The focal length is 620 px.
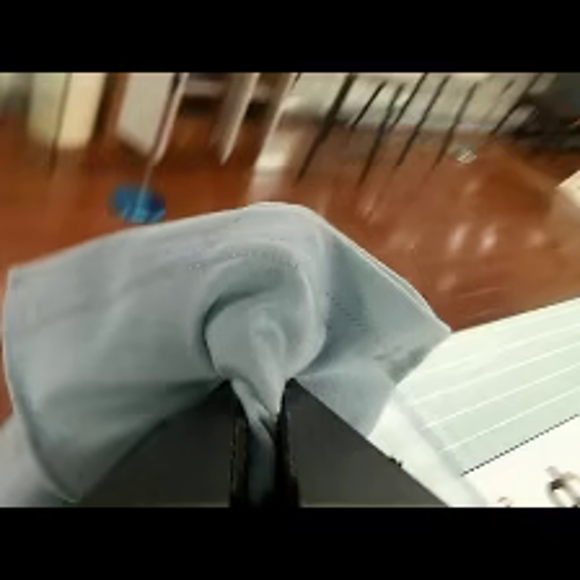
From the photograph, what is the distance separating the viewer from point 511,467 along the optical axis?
40.83 inches

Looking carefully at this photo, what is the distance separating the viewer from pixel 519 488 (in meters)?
1.004

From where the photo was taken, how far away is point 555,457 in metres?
1.100

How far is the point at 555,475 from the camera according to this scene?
105.9 cm
